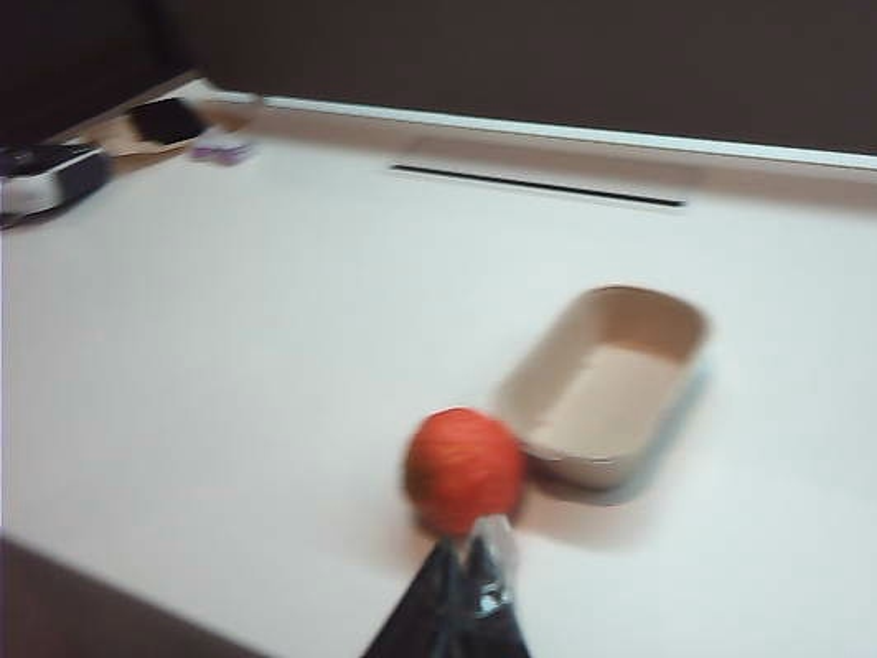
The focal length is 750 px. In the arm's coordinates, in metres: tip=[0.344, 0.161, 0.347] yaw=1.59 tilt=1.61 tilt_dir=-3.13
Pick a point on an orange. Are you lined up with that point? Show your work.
Orange: at (464, 470)
Going straight down, the gripper lands: below the picture
Offset right in the picture ≈ -0.055 m
Offset up in the picture ≈ 0.257 m
Picture right, in the arm's axes = (cos(yaw), sin(yaw)) = (cos(1.59), sin(1.59)) = (-0.019, 1.000)
Picture up, in the arm's axes = (-sin(yaw), cos(yaw)) = (-1.000, -0.019)
Move = offset right × picture right + offset up × picture up = -0.055 × (-0.019, 1.000) + 0.257 × (-1.000, -0.019) = (-0.256, -0.060) m
New position = tip + move = (0.344, 0.161) + (-0.256, -0.060) = (0.088, 0.101) m
Distance to move = √((-0.256)² + (-0.060)²) = 0.263 m
Lined up (within 0.02 m)? 0.263 ≥ 0.02, so no
